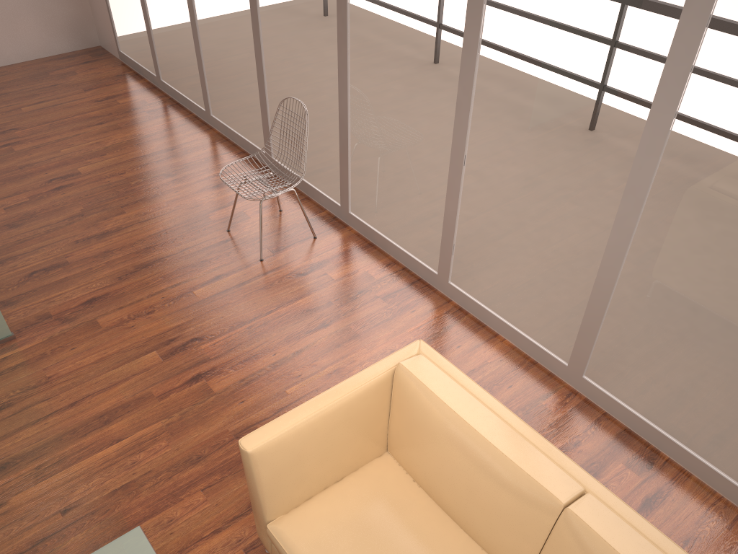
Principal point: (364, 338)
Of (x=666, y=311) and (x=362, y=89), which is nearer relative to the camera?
(x=666, y=311)

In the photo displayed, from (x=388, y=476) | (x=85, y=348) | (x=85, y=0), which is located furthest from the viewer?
(x=85, y=0)

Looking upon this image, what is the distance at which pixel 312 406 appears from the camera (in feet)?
7.59

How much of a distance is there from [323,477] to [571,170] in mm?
1748

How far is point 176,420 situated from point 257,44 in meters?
2.83

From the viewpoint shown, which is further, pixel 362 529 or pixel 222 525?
pixel 222 525

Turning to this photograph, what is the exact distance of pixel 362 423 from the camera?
2484 mm

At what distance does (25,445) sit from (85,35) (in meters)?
5.80

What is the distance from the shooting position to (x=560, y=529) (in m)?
2.01

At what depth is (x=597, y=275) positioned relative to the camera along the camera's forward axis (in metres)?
3.00

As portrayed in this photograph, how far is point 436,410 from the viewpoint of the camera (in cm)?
230

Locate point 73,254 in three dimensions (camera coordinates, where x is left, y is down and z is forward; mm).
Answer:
(1985, -576, 4338)

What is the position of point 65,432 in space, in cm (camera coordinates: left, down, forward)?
(151, 47, 322)

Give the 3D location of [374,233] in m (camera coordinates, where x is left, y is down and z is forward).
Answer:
(-0.07, -0.73, 4.38)

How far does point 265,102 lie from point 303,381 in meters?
2.45

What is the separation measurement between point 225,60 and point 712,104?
389 cm

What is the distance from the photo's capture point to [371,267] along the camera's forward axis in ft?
14.0

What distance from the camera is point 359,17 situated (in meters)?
3.58

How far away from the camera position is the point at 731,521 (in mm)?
2886

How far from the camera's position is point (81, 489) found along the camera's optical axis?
2.97 m

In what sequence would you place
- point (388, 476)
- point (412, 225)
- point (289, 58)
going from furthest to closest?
point (289, 58), point (412, 225), point (388, 476)

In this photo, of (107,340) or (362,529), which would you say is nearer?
(362,529)

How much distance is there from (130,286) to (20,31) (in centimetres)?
451
